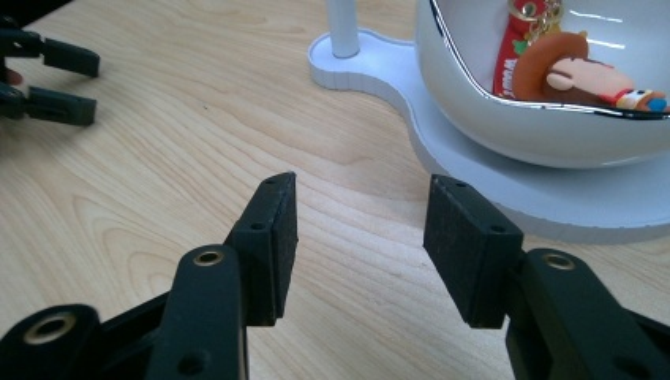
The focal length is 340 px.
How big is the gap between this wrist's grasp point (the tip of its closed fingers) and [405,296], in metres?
0.07

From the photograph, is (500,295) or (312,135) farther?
(312,135)

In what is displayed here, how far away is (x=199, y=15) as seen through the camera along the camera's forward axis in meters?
0.36

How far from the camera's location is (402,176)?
0.649ft

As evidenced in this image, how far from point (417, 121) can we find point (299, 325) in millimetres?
130

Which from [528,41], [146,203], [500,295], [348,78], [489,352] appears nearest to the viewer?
[500,295]

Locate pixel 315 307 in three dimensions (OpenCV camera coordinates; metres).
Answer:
(-0.009, 0.055, 0.163)

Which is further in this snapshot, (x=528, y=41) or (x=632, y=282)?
(x=528, y=41)

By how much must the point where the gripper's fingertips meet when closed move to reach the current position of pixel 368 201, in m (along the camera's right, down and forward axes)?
(0.011, -0.002, 0.080)

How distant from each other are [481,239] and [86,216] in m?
0.24

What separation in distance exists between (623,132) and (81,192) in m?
0.29

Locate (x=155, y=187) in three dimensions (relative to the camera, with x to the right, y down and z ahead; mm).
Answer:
(-117, -2, 224)

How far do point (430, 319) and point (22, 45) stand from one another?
376 mm

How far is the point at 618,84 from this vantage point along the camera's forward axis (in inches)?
5.41

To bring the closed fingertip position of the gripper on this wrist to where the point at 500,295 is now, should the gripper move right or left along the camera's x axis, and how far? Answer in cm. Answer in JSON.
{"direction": "right", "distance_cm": 2.9}

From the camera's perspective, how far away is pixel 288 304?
0.17 m

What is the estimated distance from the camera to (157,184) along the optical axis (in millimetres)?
225

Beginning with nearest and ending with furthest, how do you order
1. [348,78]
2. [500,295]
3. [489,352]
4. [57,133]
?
[500,295]
[489,352]
[348,78]
[57,133]

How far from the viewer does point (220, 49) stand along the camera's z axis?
0.31 metres

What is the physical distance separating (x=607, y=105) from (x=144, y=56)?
0.36 m

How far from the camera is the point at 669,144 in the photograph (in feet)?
0.39

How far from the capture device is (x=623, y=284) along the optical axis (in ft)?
0.48

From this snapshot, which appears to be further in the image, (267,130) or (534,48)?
(267,130)

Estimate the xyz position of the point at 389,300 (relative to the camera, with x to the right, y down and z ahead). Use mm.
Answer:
(26, 51, 159)

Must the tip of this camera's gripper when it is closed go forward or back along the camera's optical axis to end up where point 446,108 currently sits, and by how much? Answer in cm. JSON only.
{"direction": "forward", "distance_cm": 4.3}

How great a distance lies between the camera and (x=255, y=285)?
7.9cm
